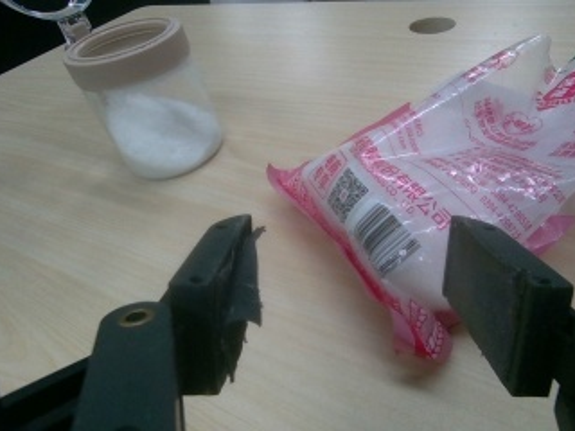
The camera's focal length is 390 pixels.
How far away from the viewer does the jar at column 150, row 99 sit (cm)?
25.9 centimetres.
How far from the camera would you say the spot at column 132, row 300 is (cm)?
Estimated at 22.6 centimetres.
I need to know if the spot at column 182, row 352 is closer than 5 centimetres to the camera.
No
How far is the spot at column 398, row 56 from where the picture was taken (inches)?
It's roughly 14.7 inches from the lens.
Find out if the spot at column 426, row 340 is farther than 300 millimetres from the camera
No
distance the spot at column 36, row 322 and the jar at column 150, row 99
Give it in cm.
They're about 14.9 centimetres apart.
